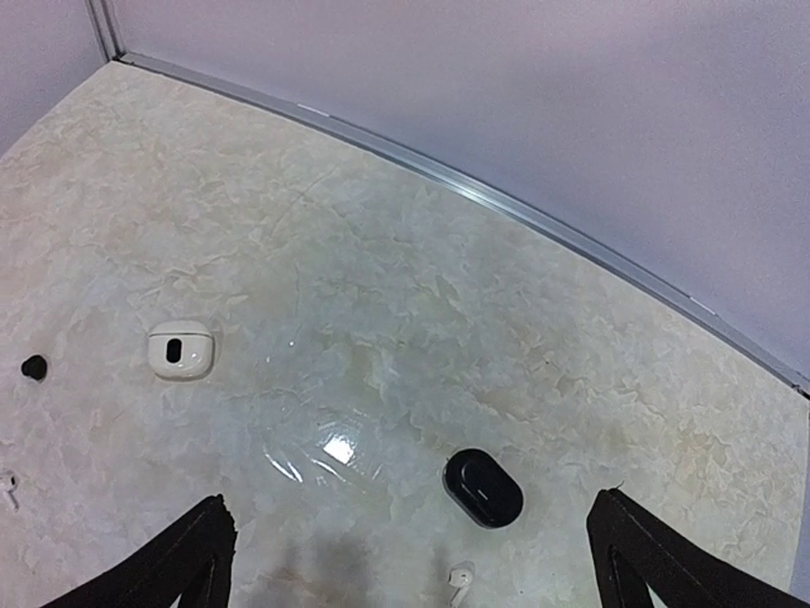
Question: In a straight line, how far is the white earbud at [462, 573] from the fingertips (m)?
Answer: roughly 0.233 m

